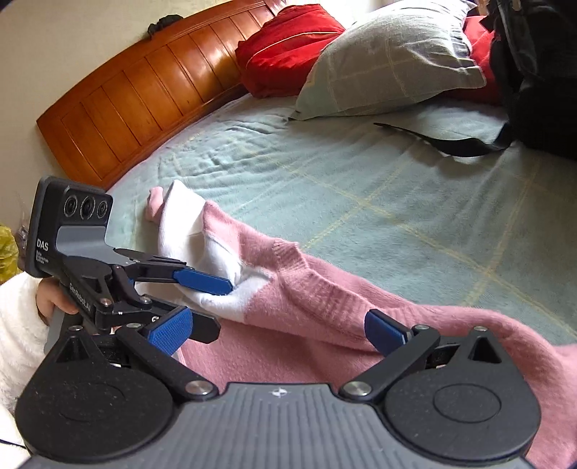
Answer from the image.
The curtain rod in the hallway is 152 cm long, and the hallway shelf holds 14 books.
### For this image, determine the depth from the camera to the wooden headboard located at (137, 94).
98.6 centimeters.

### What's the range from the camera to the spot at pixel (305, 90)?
55.4 centimeters.

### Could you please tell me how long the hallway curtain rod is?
152 cm

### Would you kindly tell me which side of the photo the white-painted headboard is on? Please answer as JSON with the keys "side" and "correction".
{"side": "left", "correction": "The headboard is not painted white; it is brown wood."}

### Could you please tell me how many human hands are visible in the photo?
One hand

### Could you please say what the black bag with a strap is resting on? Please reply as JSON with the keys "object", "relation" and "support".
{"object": "black bag", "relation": "on", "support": "bed"}

